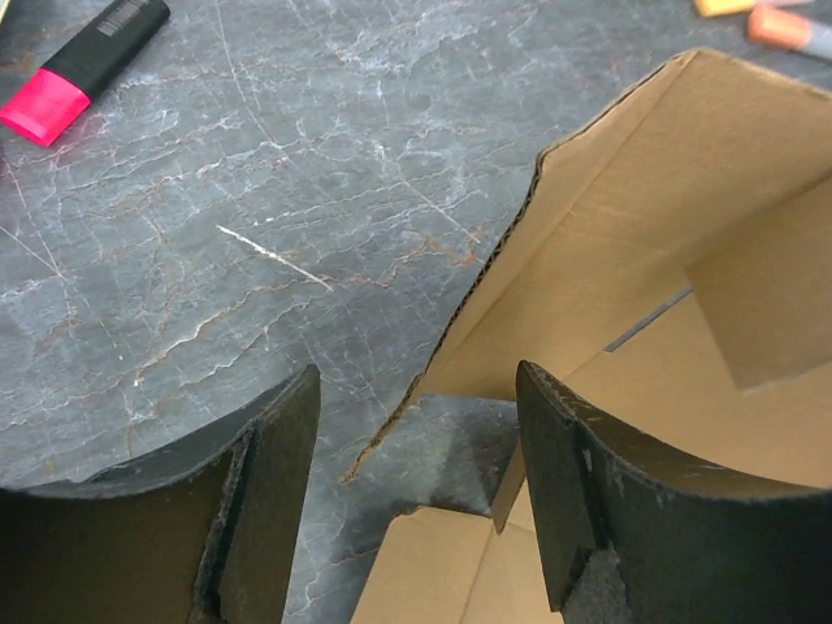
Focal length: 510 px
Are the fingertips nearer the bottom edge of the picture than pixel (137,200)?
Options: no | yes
yes

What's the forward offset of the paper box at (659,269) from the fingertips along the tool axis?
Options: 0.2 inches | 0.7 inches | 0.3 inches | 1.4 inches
1.4 inches

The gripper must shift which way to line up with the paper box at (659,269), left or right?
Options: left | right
right

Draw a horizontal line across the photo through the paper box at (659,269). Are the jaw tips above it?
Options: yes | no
no

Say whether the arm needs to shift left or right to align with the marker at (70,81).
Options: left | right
left

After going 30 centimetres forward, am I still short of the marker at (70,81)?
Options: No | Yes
No

